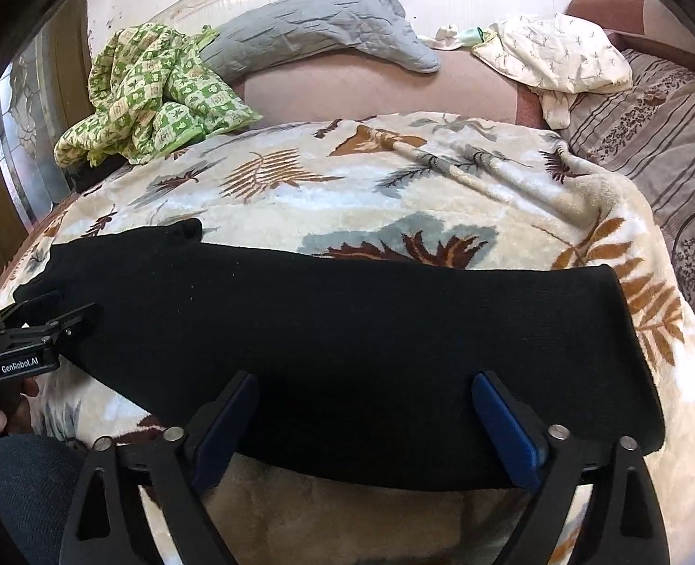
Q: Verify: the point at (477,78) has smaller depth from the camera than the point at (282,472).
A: No.
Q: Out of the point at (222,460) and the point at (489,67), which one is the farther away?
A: The point at (489,67).
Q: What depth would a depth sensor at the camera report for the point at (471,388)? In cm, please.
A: 9.9 cm.
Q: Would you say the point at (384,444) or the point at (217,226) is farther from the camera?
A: The point at (217,226).
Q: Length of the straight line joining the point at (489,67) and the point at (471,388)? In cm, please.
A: 65.8 cm.
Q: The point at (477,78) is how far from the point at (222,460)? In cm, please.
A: 68.9 cm.
